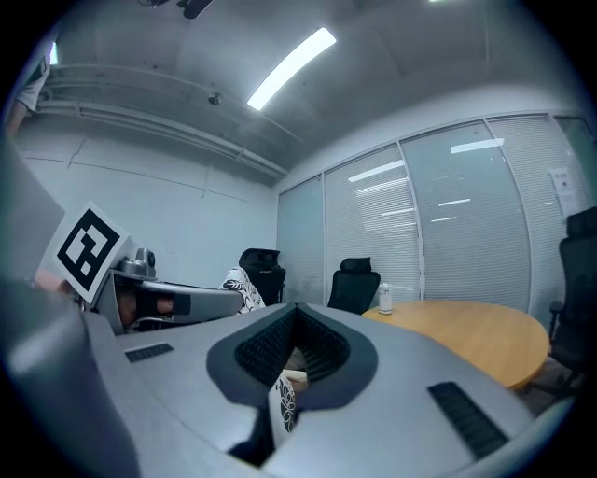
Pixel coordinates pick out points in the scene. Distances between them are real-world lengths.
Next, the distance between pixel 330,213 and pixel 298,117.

It's about 1.95 m.

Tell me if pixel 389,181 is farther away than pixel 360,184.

no

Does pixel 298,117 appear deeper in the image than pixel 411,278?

yes

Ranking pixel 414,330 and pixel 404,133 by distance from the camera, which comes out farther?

It's pixel 404,133.

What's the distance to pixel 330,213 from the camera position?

Estimated at 1.79 m.

